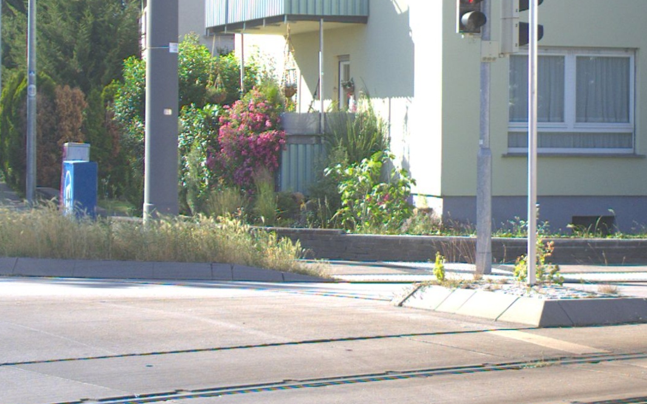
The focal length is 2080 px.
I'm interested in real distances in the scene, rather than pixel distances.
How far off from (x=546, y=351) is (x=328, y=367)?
5.80ft

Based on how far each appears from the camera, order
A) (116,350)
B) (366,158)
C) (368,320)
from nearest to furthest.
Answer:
(116,350) → (368,320) → (366,158)

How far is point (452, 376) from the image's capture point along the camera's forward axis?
11882 mm

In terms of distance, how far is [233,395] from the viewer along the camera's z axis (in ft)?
36.4

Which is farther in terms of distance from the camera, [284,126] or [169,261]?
[284,126]

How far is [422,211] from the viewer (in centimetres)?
2703

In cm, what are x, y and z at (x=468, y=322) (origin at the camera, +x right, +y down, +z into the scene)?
(103, 85, 1484)

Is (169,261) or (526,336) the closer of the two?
(526,336)

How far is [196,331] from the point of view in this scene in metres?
13.7

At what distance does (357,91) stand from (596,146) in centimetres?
528

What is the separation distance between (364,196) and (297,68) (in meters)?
8.92

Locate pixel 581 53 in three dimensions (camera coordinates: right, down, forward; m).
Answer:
(3.79, -2.16, 30.58)

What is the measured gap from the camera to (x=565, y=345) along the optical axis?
13.7 metres

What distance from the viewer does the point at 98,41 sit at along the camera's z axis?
2798 inches

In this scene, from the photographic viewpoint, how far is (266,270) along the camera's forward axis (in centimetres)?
2064

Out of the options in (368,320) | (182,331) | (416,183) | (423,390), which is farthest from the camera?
(416,183)

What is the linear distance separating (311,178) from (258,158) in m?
0.93

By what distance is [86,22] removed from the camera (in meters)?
70.5

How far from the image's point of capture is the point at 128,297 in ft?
54.8

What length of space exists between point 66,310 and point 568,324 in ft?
11.9

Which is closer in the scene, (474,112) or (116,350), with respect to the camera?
(116,350)

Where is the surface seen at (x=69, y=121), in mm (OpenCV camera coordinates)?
(-5084, -1600, 41602)

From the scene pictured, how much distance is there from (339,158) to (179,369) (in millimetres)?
17717
